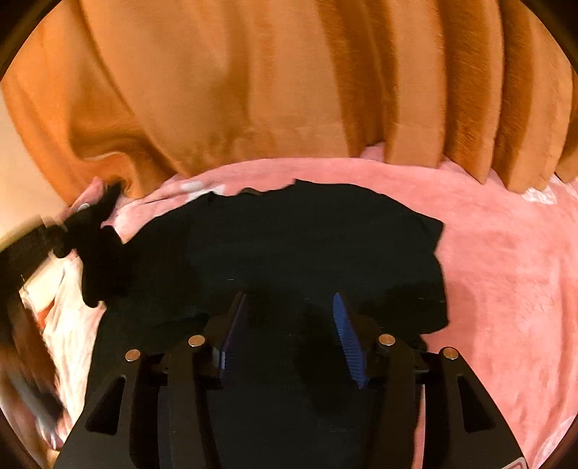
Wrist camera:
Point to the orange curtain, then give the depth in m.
<271, 79>, 0.219 m
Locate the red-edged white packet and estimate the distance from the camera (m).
I can't tell, because I don't see any red-edged white packet.
